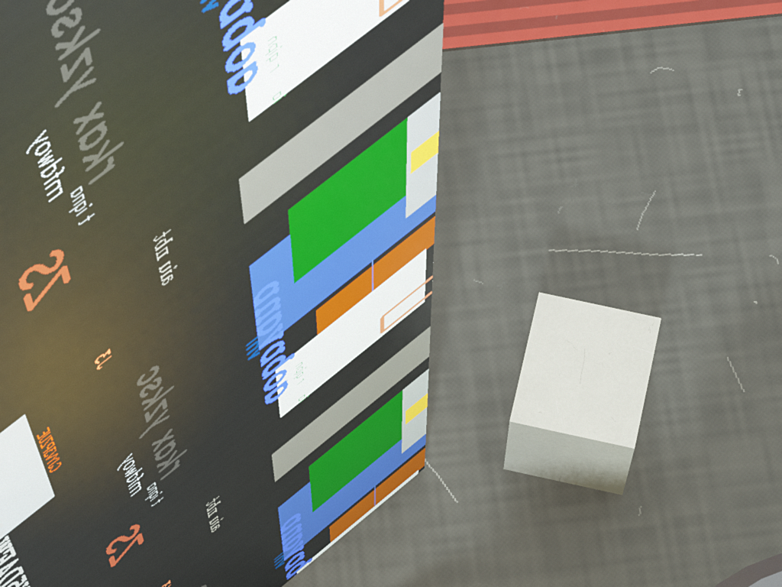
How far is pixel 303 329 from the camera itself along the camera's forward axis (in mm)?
425

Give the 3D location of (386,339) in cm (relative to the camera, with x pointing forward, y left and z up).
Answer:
(46.2, 0.1, -0.9)

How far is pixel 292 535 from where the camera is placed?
1.681 feet

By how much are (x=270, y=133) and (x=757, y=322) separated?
233 millimetres

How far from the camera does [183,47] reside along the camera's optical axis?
1.038 ft

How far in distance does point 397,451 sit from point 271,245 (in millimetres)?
142

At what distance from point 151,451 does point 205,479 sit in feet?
0.11

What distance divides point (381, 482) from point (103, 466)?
0.439 feet

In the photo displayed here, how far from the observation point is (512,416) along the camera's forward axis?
521mm

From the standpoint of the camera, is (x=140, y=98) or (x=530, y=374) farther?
(x=530, y=374)

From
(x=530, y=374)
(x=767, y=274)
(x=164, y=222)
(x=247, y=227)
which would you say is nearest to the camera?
(x=164, y=222)

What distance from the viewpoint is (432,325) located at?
0.56 metres

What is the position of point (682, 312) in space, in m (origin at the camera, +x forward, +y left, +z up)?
(0.564, -0.068, -0.005)

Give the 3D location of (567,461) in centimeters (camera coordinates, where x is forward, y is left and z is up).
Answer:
(53.4, -3.9, -3.7)

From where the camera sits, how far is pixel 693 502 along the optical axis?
544 millimetres

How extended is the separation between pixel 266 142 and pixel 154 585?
142mm

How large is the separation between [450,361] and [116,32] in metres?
0.27

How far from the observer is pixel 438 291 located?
1.856 feet

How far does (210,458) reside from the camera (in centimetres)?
44.1

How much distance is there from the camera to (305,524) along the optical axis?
20.20 inches

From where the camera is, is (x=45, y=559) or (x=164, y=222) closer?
(x=164, y=222)

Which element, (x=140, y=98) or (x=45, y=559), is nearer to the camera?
(x=140, y=98)

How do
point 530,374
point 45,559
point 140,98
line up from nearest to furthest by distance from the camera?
point 140,98, point 45,559, point 530,374
